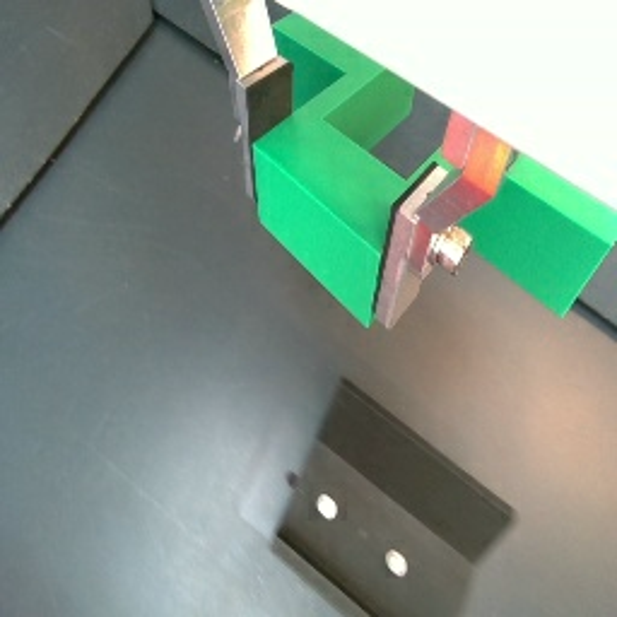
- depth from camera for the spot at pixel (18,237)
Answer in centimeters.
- 29.2 cm
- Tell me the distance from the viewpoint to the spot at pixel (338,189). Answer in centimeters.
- 13.8 cm
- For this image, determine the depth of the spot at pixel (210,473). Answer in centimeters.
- 25.5 cm
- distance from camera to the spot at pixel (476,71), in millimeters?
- 66 mm
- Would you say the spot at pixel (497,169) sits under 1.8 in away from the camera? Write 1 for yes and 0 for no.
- 0
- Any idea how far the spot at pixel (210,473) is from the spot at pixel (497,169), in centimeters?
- 22.4 cm
